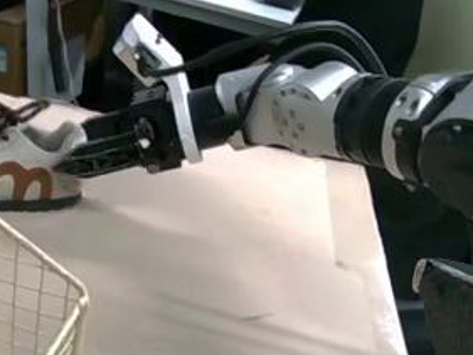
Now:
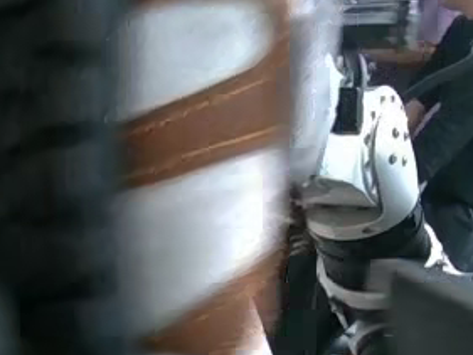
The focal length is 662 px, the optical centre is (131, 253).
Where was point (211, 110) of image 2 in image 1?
moved
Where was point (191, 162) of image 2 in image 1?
moved
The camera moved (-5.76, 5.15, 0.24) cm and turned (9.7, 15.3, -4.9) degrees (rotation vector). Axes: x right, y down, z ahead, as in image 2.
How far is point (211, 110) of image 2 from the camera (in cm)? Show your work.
In image 1: it moved, so can't triangulate
Depth ≈ 10.8 cm
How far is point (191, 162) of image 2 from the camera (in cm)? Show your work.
In image 1: it moved, so can't triangulate
Depth ≈ 10.7 cm
